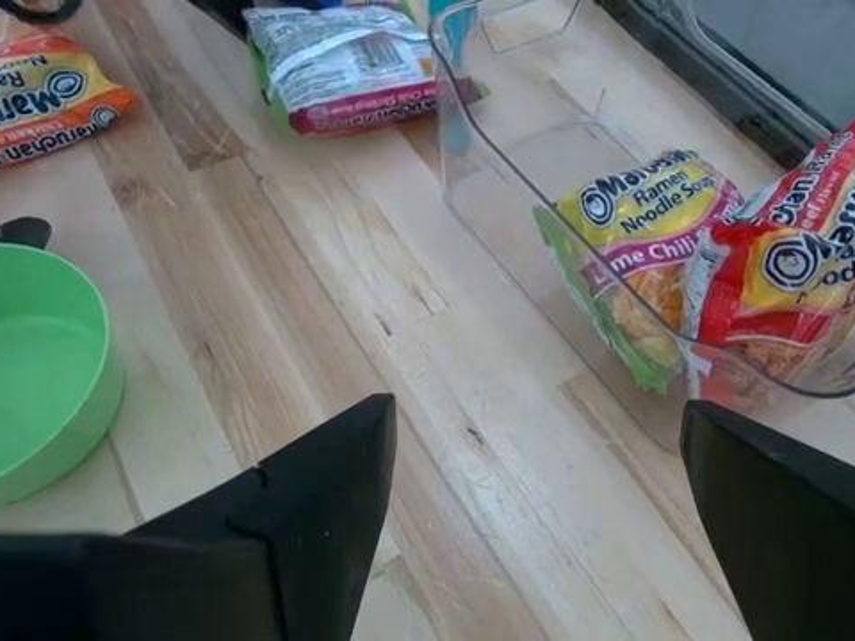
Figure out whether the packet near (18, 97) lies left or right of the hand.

That's left.

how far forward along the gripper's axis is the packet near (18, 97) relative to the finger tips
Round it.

Still 26 centimeters.

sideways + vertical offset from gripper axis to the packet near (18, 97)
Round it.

It's 28 centimeters to the left and 6 centimeters up.

